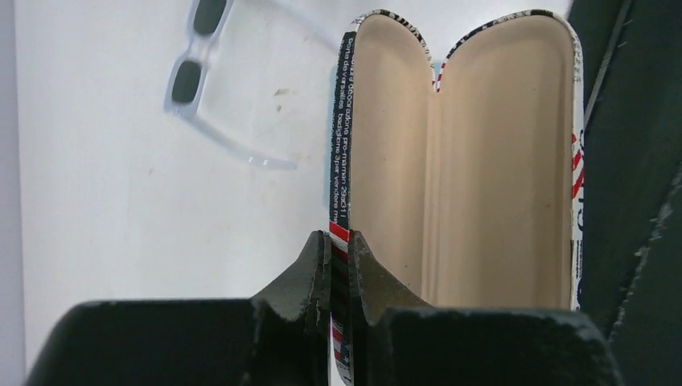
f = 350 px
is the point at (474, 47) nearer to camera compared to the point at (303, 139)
yes
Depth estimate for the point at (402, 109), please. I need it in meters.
approx. 0.160 m
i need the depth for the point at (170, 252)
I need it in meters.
approx. 0.447 m
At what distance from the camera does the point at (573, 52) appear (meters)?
approx. 0.121 m
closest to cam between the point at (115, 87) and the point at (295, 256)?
the point at (295, 256)
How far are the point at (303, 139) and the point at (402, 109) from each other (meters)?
approx. 0.200 m
